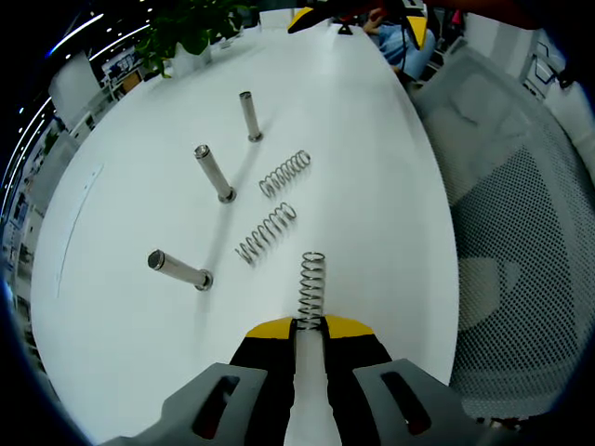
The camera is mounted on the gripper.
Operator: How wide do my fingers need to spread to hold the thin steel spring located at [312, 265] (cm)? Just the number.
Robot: 1.6
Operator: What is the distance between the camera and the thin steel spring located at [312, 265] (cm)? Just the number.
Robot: 14.2
